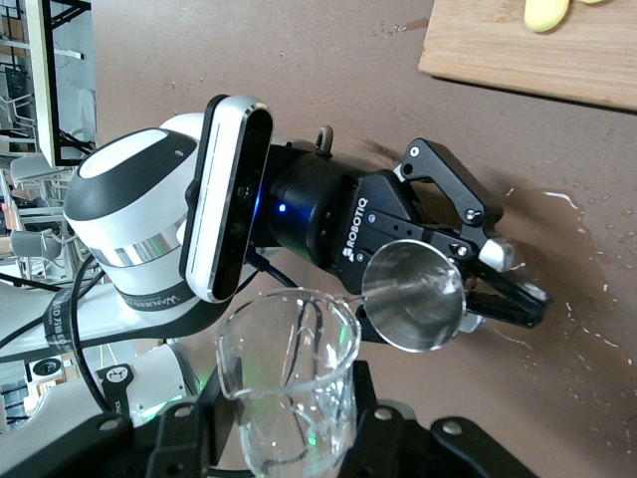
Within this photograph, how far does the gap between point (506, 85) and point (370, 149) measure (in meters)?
0.133

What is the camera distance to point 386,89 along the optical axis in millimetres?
331

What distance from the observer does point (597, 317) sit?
235mm

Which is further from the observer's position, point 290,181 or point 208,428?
point 290,181

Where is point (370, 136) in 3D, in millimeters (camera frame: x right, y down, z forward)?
(46, -95, 351)

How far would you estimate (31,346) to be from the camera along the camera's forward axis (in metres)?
0.352

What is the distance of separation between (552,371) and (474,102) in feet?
0.640

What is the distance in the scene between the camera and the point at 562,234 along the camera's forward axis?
0.244 m

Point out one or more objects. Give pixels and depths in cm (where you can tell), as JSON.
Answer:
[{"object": "shiny steel hourglass jigger", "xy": [416, 295], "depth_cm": 19.0}, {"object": "small clear glass cup", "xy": [289, 388]}]

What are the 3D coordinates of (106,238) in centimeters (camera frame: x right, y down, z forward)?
(-16.5, -0.2, 29.5)

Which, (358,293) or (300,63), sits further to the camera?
(300,63)

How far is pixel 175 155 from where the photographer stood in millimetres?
307

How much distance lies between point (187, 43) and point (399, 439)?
66.2 cm

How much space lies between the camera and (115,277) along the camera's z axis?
0.320 m

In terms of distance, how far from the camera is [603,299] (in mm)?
231

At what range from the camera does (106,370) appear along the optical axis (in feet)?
2.440

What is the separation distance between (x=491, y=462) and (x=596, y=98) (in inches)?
8.08

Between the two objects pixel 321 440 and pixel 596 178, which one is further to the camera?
pixel 596 178
